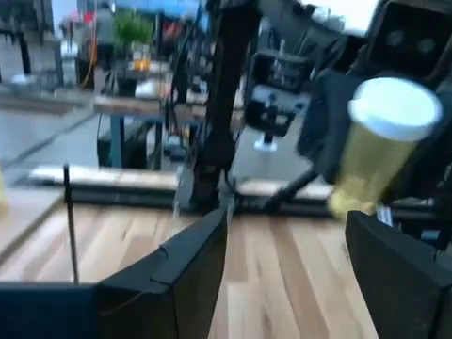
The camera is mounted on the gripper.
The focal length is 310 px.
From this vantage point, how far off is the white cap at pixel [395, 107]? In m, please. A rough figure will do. 0.13 meters
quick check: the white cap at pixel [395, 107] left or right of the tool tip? Right
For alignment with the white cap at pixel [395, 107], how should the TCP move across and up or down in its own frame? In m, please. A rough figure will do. Right by 0.05 meters, up by 0.04 meters
